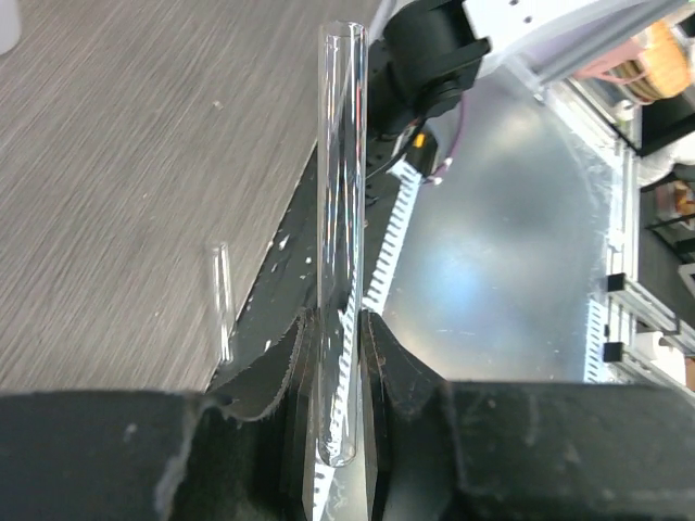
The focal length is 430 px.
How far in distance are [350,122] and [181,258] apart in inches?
9.73

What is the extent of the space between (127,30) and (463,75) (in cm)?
28.4

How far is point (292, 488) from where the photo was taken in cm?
6.7

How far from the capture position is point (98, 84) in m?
0.33

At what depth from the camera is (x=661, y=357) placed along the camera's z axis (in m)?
0.68

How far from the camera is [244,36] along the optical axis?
412 millimetres

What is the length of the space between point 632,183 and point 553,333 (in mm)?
427

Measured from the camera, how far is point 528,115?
2.144ft

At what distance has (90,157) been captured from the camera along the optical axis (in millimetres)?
316

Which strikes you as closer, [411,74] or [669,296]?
[411,74]

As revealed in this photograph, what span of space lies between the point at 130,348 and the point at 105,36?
25.2 centimetres

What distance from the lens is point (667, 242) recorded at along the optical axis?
9.553 ft

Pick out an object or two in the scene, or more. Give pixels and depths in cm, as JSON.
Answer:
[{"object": "tube", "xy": [339, 217], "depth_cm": 13.4}]

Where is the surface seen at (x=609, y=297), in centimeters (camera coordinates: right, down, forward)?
(40.5, 5.5, 65.6)

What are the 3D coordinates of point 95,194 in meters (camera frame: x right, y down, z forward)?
(-0.187, -0.050, 0.312)

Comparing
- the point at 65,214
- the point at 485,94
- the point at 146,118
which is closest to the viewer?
the point at 65,214

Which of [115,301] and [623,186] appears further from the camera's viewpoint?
[623,186]

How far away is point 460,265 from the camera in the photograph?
500 mm
